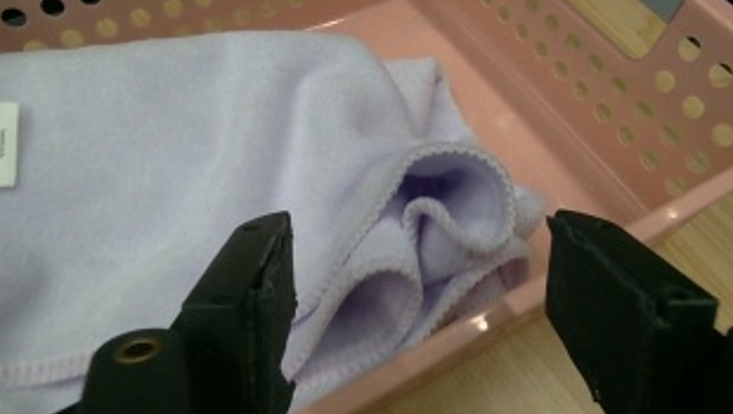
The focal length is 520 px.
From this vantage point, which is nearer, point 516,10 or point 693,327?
point 693,327

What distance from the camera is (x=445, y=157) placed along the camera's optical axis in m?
0.130

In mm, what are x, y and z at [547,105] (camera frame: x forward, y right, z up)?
(254, 90, 51)

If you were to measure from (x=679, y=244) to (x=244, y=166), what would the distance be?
185 mm

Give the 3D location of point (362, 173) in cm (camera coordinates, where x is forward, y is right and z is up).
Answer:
(16.9, -0.1, 1.1)

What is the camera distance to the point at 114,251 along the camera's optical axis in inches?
6.43

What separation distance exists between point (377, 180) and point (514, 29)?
163mm

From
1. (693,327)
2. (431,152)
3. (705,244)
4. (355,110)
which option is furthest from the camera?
(705,244)

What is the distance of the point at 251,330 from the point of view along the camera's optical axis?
71 millimetres

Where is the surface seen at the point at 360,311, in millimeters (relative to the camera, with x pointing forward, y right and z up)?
(137, -1, -28)

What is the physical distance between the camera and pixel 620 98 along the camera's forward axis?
217mm

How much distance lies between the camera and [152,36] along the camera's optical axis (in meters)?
0.245

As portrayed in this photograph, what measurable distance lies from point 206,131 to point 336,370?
0.099m

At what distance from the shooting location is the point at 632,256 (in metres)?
0.079

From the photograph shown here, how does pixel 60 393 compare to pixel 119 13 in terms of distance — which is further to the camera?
pixel 119 13

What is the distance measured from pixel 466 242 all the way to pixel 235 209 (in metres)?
0.083

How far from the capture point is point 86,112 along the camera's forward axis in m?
0.172

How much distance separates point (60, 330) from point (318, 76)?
0.121 m

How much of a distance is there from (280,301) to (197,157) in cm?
11.1

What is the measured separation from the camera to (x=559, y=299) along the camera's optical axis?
3.65 inches

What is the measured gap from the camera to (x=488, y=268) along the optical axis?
13.0 centimetres

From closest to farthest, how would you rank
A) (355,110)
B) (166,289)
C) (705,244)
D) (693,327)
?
1. (693,327)
2. (166,289)
3. (355,110)
4. (705,244)
